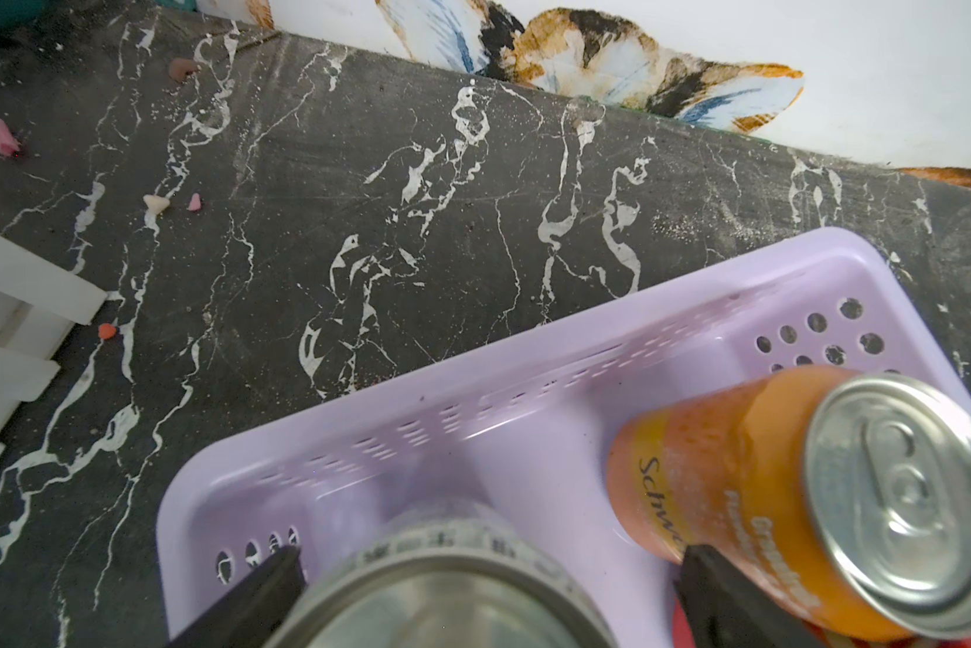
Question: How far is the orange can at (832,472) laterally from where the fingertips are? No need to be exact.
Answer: 3 inches right

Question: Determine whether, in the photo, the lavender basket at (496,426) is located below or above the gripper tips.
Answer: above

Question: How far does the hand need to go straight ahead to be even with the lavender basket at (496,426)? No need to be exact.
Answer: 4 inches

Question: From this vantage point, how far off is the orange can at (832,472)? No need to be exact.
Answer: 4 inches

